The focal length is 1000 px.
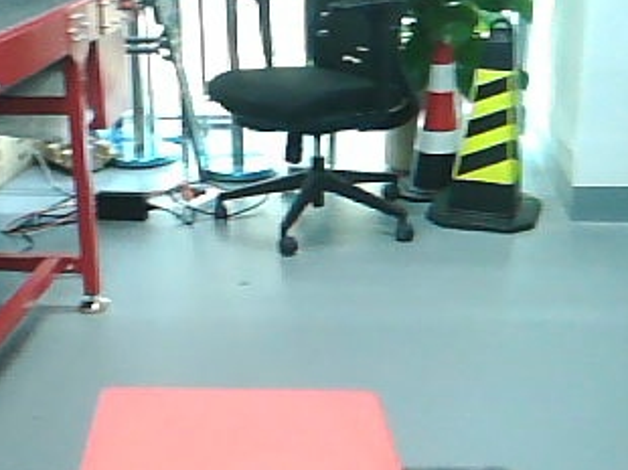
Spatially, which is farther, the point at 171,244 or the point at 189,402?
the point at 171,244

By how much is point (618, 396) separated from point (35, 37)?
141.1 cm

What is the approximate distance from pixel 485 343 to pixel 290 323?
18.18 inches

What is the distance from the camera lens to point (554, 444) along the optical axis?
1925 mm

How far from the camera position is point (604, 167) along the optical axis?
3023mm

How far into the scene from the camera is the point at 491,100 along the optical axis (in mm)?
2975

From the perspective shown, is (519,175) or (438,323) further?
(519,175)

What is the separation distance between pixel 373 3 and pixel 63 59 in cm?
84.7

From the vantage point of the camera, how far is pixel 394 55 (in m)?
2.860

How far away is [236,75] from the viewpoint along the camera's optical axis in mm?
3048

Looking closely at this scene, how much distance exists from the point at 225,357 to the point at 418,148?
131.2 cm

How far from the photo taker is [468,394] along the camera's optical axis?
6.909 feet

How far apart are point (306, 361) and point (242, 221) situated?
0.959 metres

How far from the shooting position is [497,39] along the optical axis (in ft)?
9.614

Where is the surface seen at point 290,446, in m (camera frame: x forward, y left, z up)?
(0.102, 0.002, -0.022)

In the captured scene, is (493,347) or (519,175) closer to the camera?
(493,347)

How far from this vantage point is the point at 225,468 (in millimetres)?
96

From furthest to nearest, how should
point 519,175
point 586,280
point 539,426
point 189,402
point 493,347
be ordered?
point 519,175 > point 586,280 > point 493,347 > point 539,426 > point 189,402

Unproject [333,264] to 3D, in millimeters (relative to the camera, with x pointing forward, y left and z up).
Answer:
(2787, -53, -82)

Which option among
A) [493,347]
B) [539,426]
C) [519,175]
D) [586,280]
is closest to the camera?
[539,426]

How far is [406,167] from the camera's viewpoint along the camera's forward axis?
3535mm

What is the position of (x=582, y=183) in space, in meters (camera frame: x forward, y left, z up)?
(3.048, -0.788, 0.152)

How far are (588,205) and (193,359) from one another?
4.590ft
